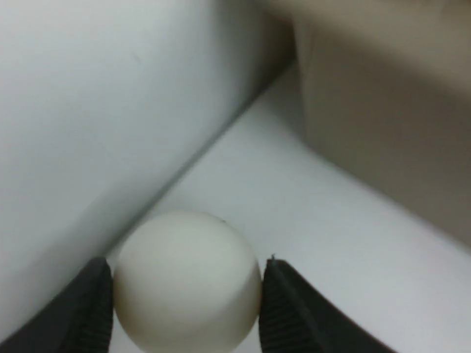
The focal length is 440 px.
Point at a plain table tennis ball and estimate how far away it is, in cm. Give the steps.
Position in the image: (188, 275)
Opposite edges: (114, 282), (261, 282)
Apparent span = 261 - 114 = 147 px
Real span ≈ 3.6 cm
Distance = focal length × real span / apparent span = 440 × 3.6 / 147 = 10.8 cm
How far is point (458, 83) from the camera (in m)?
0.092
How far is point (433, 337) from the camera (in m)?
0.162
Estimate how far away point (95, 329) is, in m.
0.097
